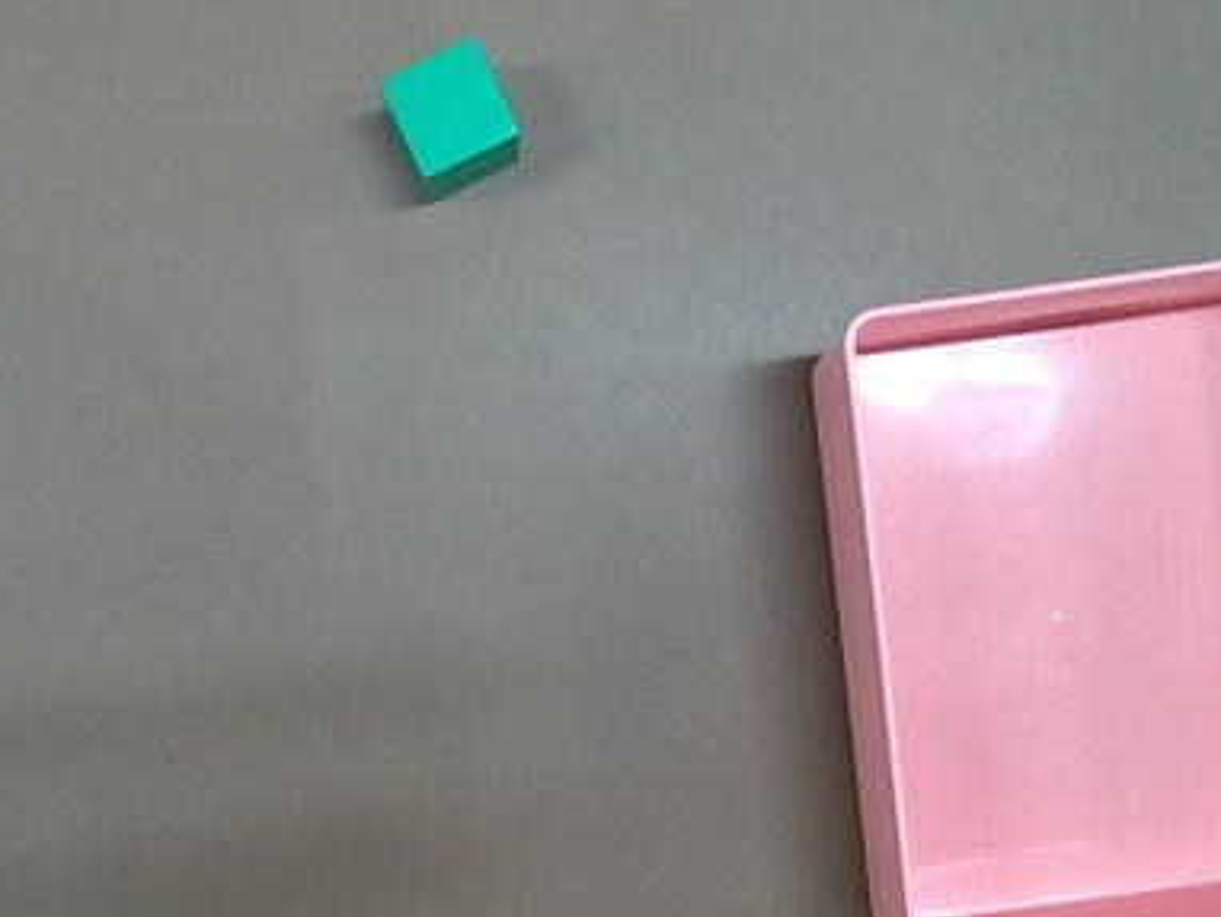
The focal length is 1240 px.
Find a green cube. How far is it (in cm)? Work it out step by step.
Position in the image: (445, 100)
Edges: (426, 61), (481, 177)
Size in pixels = sqrt((481 - 426)**2 + (177 - 61)**2) = 128 px
Physical size ~ 5.7 cm
Distance from the camera = focal length * physical size / size in pixels = 1240 * 5.7 / 128 = 55.2 cm
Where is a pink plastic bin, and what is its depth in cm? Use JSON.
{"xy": [1129, 522], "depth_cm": 62.5}
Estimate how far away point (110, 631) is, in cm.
64.1
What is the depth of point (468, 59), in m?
0.555
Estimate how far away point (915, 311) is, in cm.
53.2
